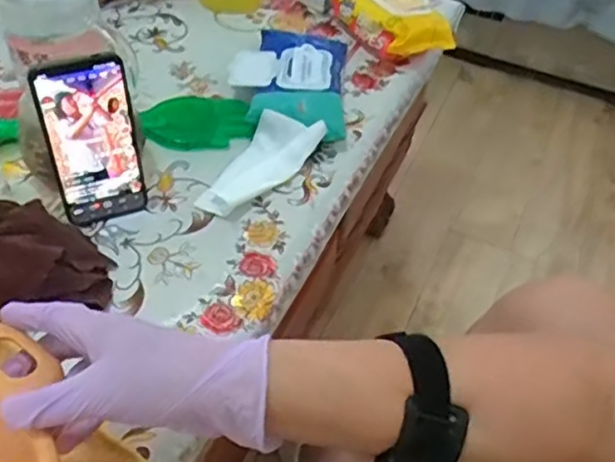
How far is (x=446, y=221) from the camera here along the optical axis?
127.2cm

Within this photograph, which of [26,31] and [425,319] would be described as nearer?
[26,31]

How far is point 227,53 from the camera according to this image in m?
0.790

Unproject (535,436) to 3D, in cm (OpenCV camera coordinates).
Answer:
(12.8, 11.5, 36.4)

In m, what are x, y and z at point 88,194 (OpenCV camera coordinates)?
(-0.200, -0.034, 0.593)

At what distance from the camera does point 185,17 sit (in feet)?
2.802

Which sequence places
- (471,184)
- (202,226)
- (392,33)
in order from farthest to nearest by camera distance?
(471,184)
(392,33)
(202,226)

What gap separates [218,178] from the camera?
0.671 m

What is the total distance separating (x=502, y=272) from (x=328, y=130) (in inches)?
23.98

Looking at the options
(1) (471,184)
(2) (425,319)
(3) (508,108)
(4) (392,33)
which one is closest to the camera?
(4) (392,33)

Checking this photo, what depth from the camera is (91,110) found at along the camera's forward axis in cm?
54.6

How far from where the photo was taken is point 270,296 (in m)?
0.584

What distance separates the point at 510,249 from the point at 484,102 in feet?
1.328

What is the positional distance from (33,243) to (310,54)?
377 millimetres

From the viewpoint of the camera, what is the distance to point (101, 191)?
599mm

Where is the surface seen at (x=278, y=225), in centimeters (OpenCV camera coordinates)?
(-2.8, -0.5, 63.2)

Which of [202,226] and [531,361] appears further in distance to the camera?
[202,226]

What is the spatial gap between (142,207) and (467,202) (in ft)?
2.792

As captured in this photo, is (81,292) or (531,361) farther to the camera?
(81,292)

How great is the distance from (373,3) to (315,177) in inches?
10.89

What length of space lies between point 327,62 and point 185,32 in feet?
0.669

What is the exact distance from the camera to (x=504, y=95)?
1541 mm

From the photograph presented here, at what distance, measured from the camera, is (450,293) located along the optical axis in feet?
3.945
